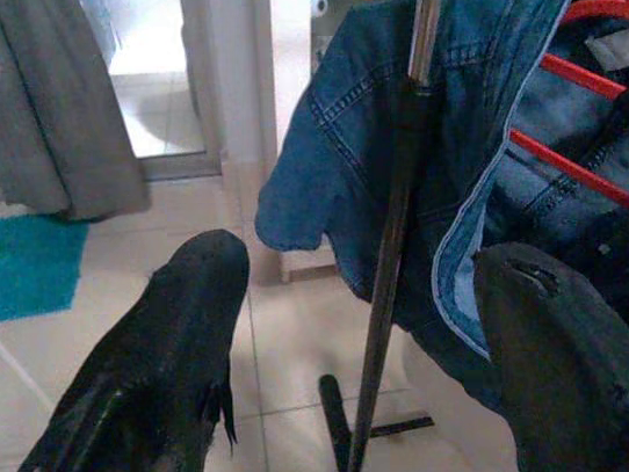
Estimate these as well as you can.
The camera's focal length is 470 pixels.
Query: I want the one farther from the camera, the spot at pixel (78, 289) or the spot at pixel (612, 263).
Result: The spot at pixel (78, 289)
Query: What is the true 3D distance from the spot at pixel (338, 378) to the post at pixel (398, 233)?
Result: ~0.636 metres
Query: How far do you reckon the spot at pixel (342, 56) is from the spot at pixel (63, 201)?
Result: ~0.919 metres
